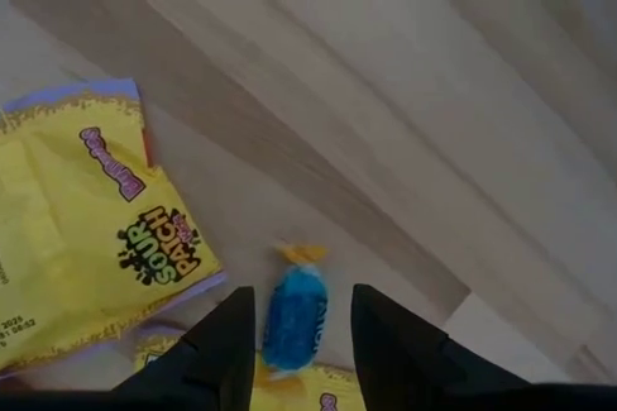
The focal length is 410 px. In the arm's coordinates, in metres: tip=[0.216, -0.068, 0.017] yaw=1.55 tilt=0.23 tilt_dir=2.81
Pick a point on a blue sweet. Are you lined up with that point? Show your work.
Blue sweet: at (295, 315)
Going straight down, the gripper lands at: (282, 276)
Error right in the image ≈ 0.003 m
Error up in the image ≈ -0.012 m
Image right, in the arm's axes = (cos(yaw), sin(yaw)) = (cos(1.55), sin(1.55)) = (0.021, 1.000)
Image up, in the arm's axes = (-sin(yaw), cos(yaw)) = (-1.000, 0.021)
Move = error right × image right + error up × image up = 0.003 × (0.021, 1.000) + (-0.012) × (-1.000, 0.021) = (0.012, 0.003) m
Goal = tip + move = (0.216, -0.068) + (0.012, 0.003) = (0.228, -0.065) m
Length of the move = √(0.012² + 0.003²) = 0.012 m
Lined up (within 0.02 m)? 0.012 < 0.02, so yes
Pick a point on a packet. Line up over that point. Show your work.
Packet: at (24, 221)
Going straight down, the gripper lands at: (282, 276)
Error right in the image ≈ -0.075 m
Error up in the image ≈ 0.018 m
Image right, in the arm's axes = (cos(yaw), sin(yaw)) = (cos(1.55), sin(1.55)) = (0.021, 1.000)
Image up, in the arm's axes = (-sin(yaw), cos(yaw)) = (-1.000, 0.021)
Move = error right × image right + error up × image up = -0.075 × (0.021, 1.000) + 0.018 × (-1.000, 0.021) = (-0.020, -0.075) m
Goal = tip + move = (0.216, -0.068) + (-0.020, -0.075) = (0.196, -0.143) m
Length of the move = √((-0.020)² + (-0.075)²) = 0.078 m
Lined up before the move (within 0.02 m)? 0.078 ≥ 0.02, so no
